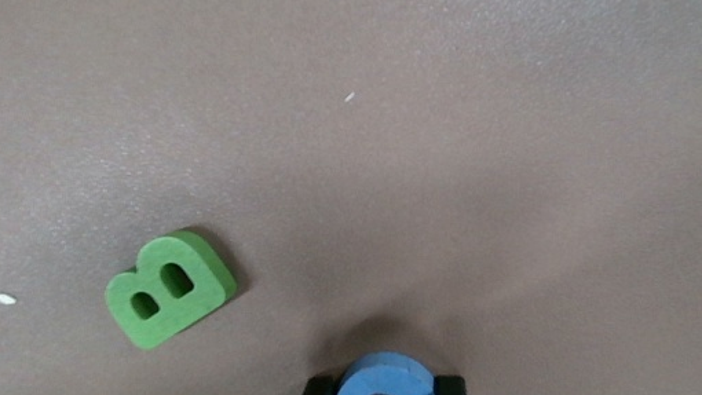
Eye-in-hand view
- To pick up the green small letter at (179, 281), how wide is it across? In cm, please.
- 3.4 centimeters
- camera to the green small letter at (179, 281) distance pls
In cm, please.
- 14.7 centimeters
